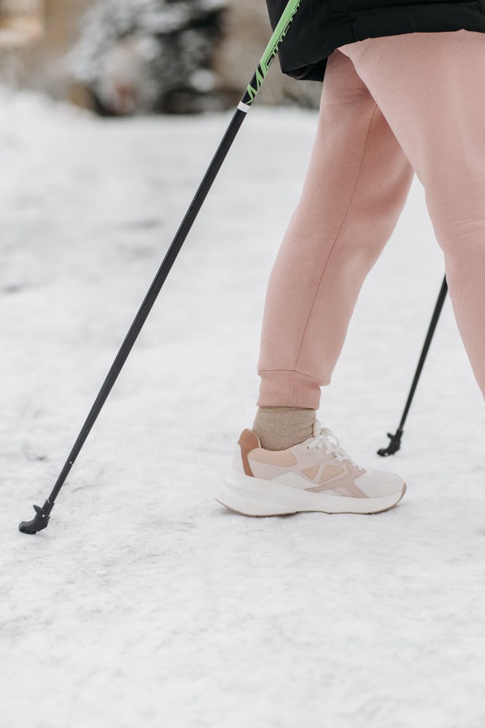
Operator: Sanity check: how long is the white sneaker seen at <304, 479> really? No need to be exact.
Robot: That's around 0.3 meters.
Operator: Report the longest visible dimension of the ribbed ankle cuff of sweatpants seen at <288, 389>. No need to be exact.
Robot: That's around 0.1 meters.
